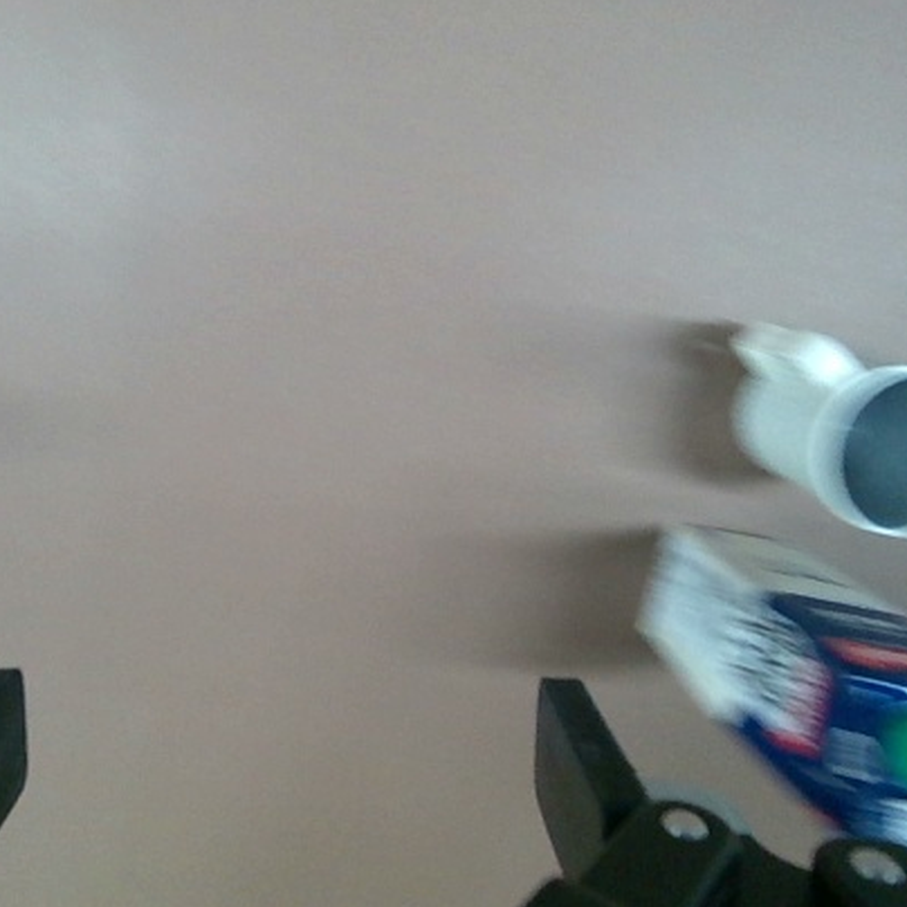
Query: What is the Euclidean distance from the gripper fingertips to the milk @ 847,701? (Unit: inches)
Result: 11.0 in away.
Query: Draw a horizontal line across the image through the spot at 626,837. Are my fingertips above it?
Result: Yes.
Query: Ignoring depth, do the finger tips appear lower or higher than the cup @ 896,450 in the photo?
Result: The finger tips are lower in the photo.
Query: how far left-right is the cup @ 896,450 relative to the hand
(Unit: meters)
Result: 0.317 m to the right, roughly.
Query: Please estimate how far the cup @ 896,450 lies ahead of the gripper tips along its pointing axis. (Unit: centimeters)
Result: Approximately 31.2 cm.
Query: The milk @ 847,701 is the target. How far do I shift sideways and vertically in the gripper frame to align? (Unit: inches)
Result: Move 8.3 in to the right and 2.9 in down.
